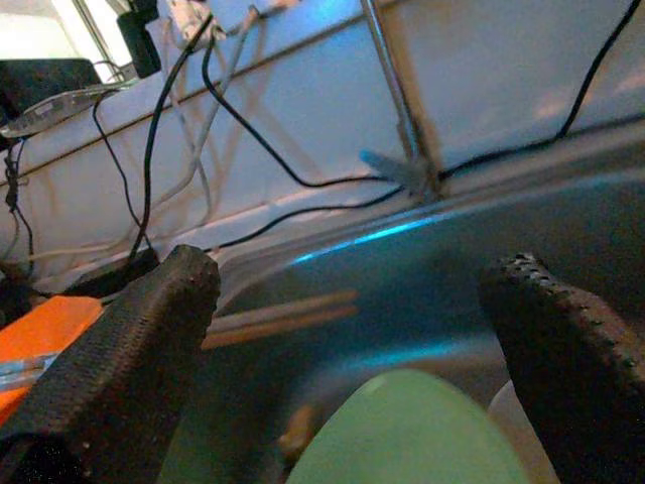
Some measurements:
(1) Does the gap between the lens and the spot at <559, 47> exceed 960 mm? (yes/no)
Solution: No
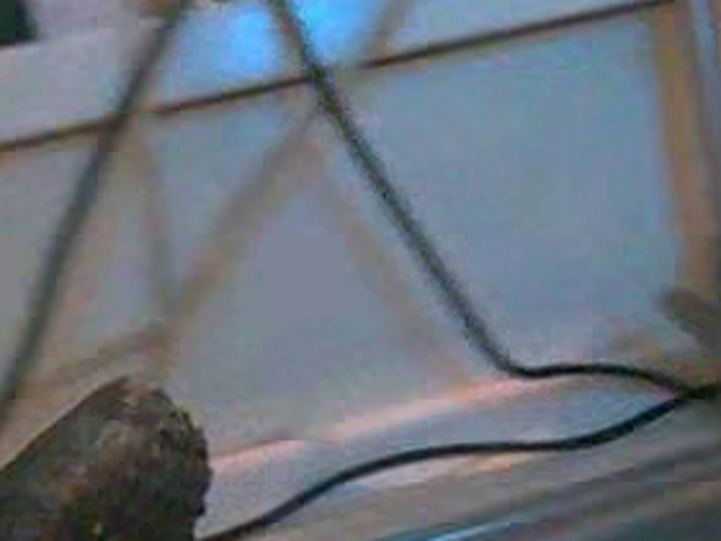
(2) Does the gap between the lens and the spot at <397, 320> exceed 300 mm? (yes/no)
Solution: Yes
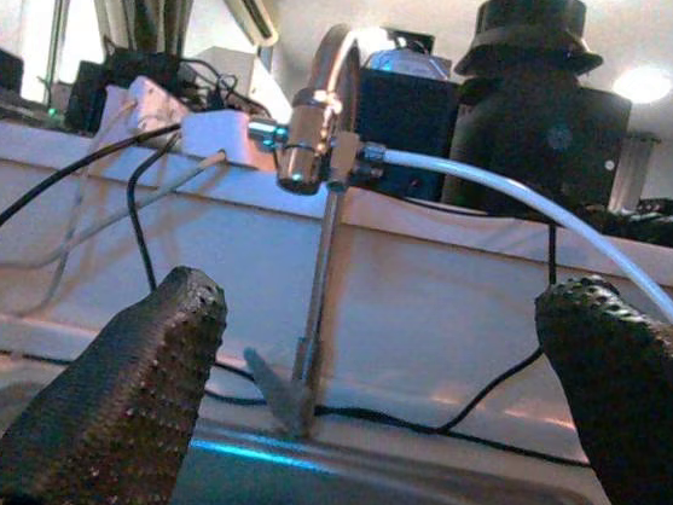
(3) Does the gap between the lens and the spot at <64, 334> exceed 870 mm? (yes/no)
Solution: No
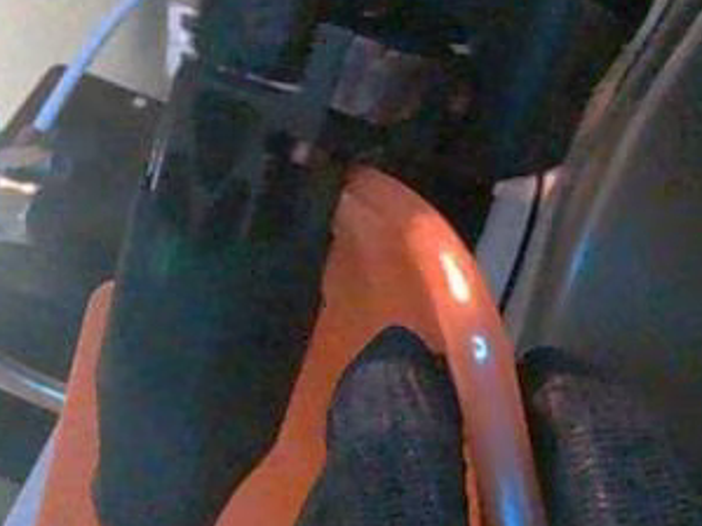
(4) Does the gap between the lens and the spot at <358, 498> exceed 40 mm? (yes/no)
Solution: Yes
